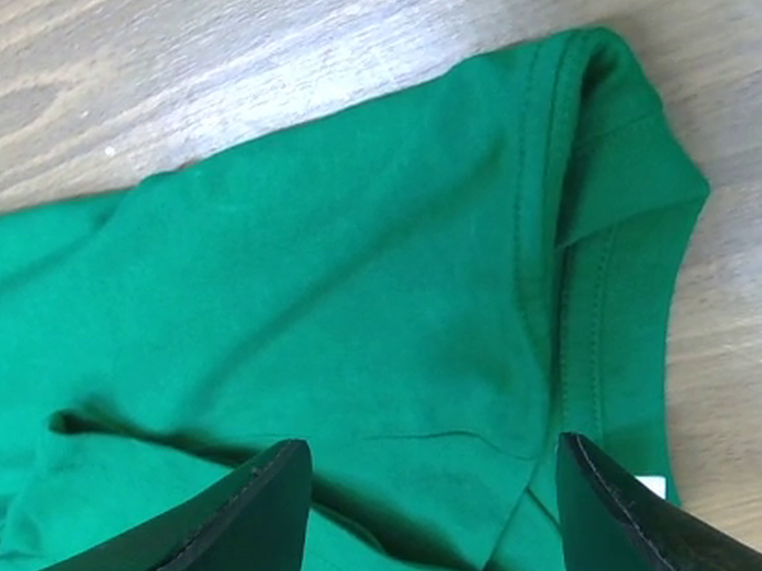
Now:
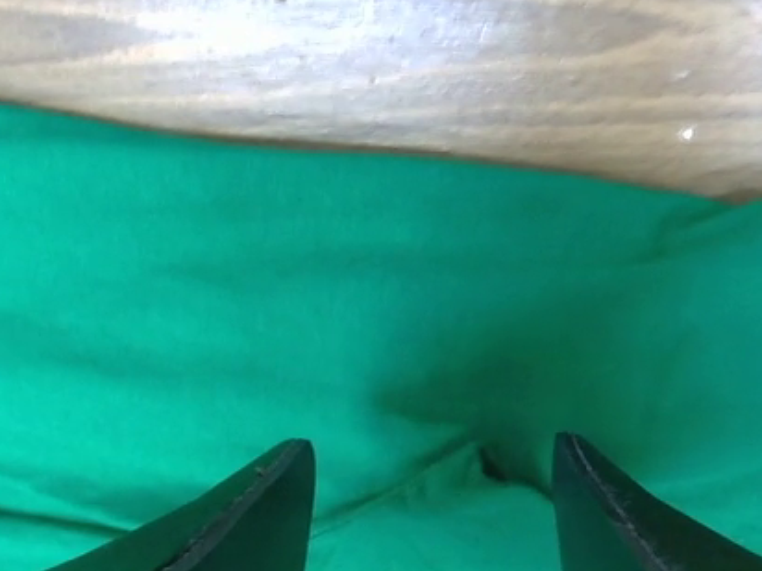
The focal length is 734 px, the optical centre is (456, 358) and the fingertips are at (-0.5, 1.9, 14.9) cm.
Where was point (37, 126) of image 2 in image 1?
out of view
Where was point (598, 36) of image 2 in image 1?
[32, 106]
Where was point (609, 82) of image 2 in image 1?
[53, 133]
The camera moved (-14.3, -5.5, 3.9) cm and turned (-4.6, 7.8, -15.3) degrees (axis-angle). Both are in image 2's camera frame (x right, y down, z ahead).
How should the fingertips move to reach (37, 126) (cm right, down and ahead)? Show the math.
Match in image 1: out of view, so can't triangulate
Estimated depth ≈ 16.7 cm
Right of the camera ≈ -9.7 cm
Down from the camera ≈ -5.4 cm
From the fingertips = (right, down, depth) - fingertips = (-9.7, -5.4, 16.7) - (-0.5, 1.9, 14.9) = (-9.2, -7.3, 1.8) cm
If I closed now, would that point be between the fingertips? no
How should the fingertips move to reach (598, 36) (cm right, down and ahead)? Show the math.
Match in image 1: (32, 106)
Lens distortion: small
Without the rotation = (32, 106) rotated by (4.6, -7.8, 15.3) degrees = (-29, -121)
Disparity in x = -29 - 598 = -627 px
Pixels from centre = -29 - 456 = -485 px
Depth = (focal length · move right - pixels from centre · move ahead) / disparity = (734 · (-14.3) - (-485) · 3.9) / (-627) = (-10496.2 - (-1891.5)) / (-627) = -8604.7 / (-627) = 13.7 cm
Right of the camera = (x - centre x) · depth / focal length = (598 - 456) · 13.7 / 734 = 2.7 cm
Down from the camera = (y - centre y) · depth / focal length = (36 - 358) · 13.7 / 734 = -6.0 cm
From the fingertips = (right, down, depth) - fingertips = (2.7, -6.0, 13.7) - (-0.5, 1.9, 14.9) = (3.2, -7.9, -1.2) cm
If I closed now, would that point be between the fingertips? no
